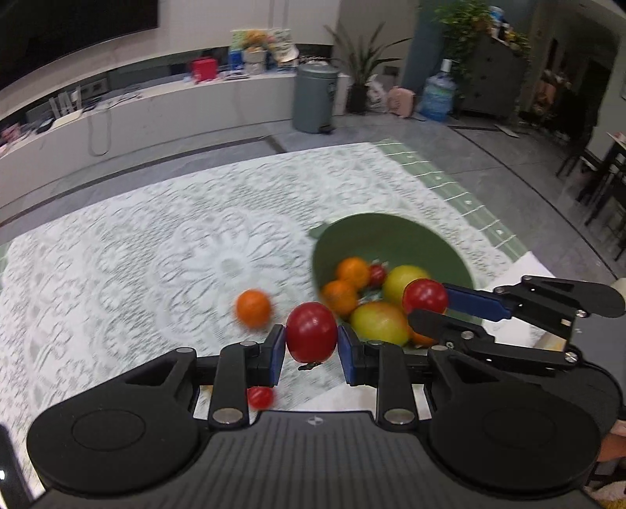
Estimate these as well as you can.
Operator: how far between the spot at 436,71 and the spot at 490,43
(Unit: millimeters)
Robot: ~683 mm
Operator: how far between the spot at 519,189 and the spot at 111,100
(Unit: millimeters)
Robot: ~2632 mm
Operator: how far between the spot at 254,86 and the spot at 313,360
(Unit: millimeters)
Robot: ~1733 mm
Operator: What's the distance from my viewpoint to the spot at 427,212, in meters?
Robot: ~0.528 m
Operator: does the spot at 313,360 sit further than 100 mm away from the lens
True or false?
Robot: True
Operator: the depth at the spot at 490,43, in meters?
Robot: ~1.785 m
